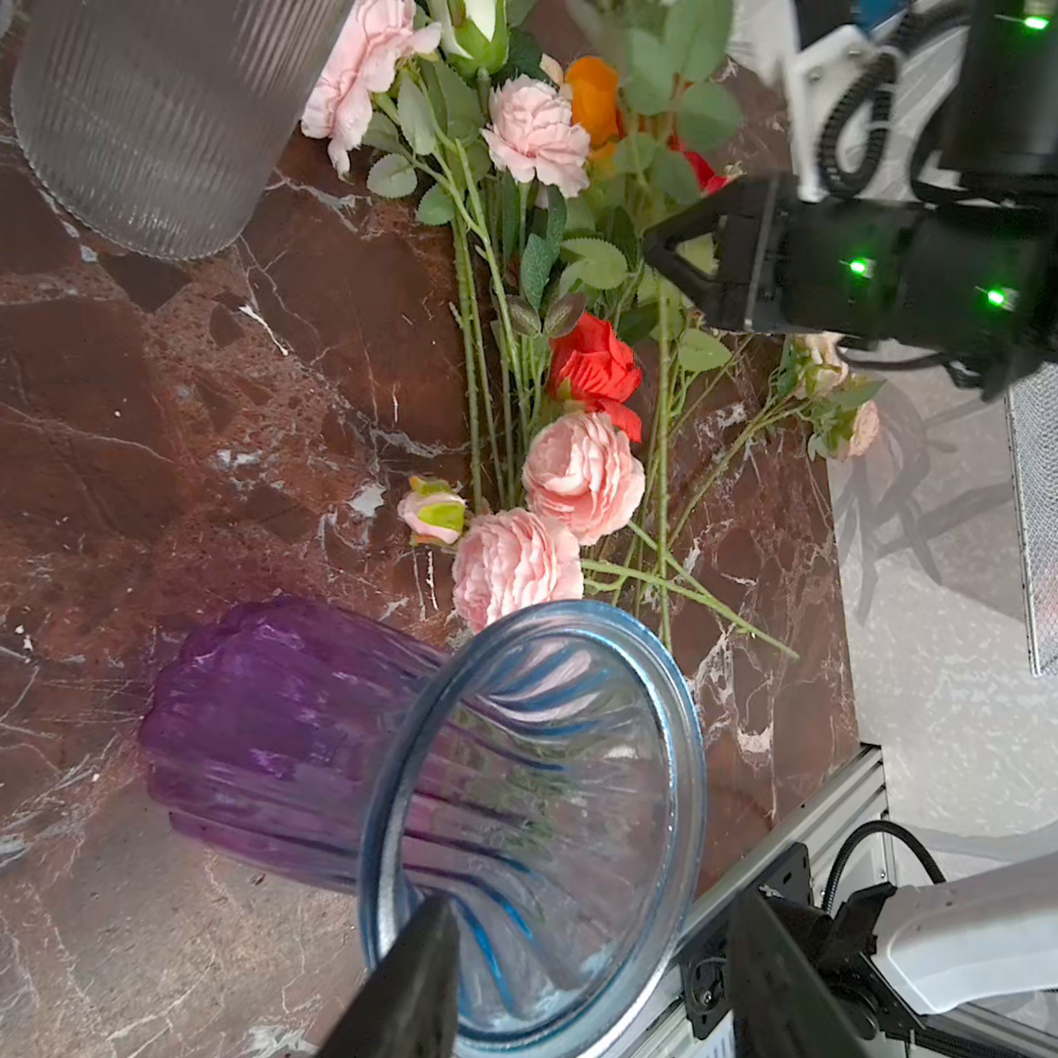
1. Is the pink bloom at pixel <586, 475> too wide to fit in the gripper, which opens to 4.8 centimeters?
A. No B. Yes
B
2. How should the red rose at pixel <591, 361> be displaced, using the camera's left/right, up/down and forward/back directions, so that it sits where the pink bloom at pixel <586, 475> is?
A. left: 0 centimeters, down: 8 centimeters and back: 7 centimeters B. left: 0 centimeters, up: 8 centimeters and back: 7 centimeters
A
